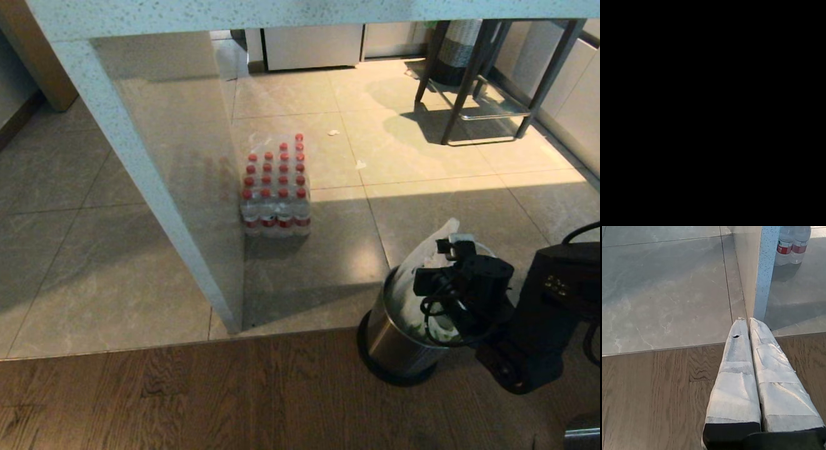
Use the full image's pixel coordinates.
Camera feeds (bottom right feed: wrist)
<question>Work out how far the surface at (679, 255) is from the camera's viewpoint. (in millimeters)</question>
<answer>Approximately 1097 mm.</answer>
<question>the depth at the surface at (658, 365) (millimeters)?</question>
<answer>It's about 808 mm away.</answer>
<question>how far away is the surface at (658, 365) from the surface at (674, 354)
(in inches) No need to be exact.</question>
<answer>Best guess: 3 in.</answer>
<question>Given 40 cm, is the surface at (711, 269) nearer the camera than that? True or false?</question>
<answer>false</answer>
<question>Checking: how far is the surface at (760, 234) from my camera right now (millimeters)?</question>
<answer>The surface at (760, 234) sits about 470 mm away.</answer>
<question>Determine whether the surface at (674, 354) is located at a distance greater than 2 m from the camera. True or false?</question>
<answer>false</answer>
